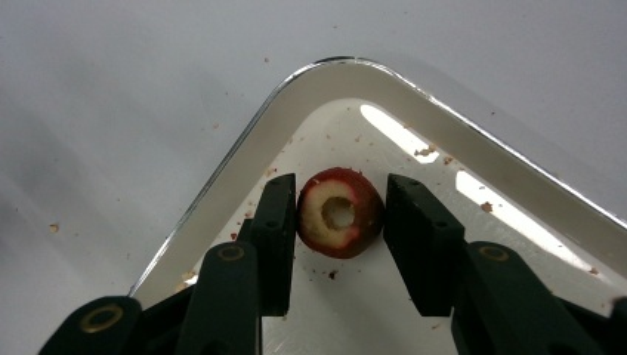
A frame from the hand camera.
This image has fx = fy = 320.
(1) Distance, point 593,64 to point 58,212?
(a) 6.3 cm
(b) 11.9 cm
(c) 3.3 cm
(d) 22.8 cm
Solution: d
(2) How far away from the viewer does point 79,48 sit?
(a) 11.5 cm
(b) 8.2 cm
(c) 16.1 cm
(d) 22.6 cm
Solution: c
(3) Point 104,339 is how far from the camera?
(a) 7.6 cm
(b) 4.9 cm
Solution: b
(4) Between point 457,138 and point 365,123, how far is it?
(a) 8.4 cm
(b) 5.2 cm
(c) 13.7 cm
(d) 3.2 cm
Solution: d
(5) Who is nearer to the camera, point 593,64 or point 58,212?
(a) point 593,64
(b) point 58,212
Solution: a
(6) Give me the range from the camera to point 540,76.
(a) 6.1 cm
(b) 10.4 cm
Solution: b
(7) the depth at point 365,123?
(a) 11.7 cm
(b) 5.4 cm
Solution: a
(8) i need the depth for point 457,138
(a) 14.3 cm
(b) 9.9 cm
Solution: b
